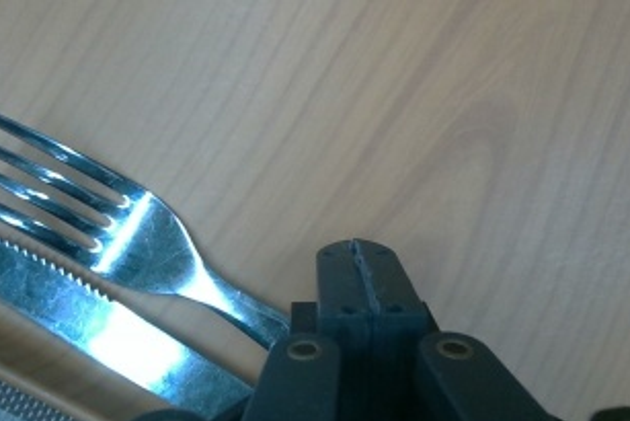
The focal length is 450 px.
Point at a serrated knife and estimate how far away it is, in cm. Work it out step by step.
Position in the image: (103, 329)
Edges: (55, 336), (87, 283)
Span in the image = sqrt((87 - 55)^2 + (336 - 283)^2) = 62 px
Actual span ≈ 1.5 cm
Distance from the camera = focal length * actual span / span in the image = 450 * 1.5 / 62 = 10.9 cm
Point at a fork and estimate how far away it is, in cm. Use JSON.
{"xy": [142, 253], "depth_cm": 11.3}
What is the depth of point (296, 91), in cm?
11.7
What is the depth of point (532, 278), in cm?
11.7
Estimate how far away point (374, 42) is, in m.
0.118
